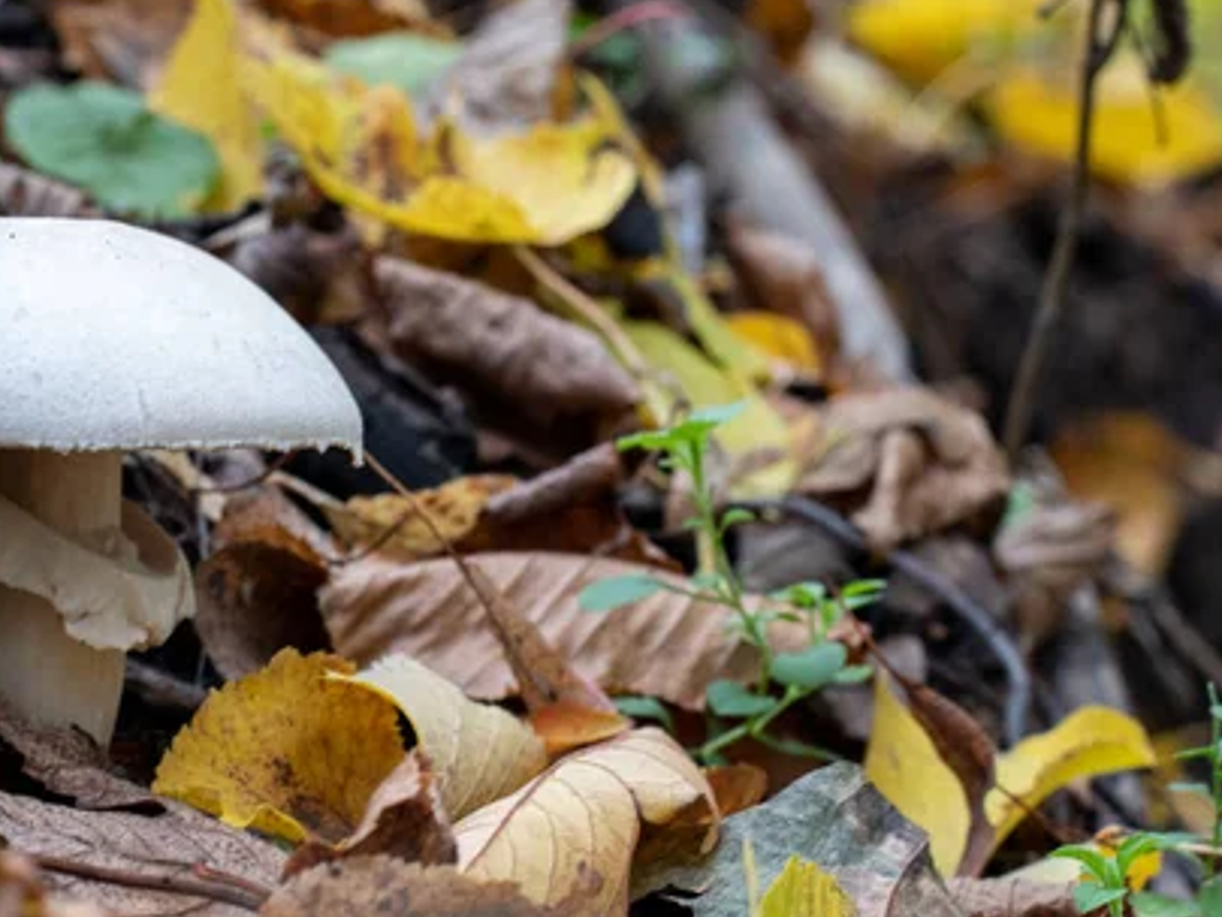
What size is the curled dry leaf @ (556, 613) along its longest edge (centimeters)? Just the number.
9.6
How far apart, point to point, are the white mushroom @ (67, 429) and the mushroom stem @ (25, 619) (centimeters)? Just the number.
6.6
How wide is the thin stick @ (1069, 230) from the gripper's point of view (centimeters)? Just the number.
0.5
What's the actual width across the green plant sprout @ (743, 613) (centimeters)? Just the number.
5.5
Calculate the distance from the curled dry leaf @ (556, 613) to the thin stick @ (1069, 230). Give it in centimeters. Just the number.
21.2
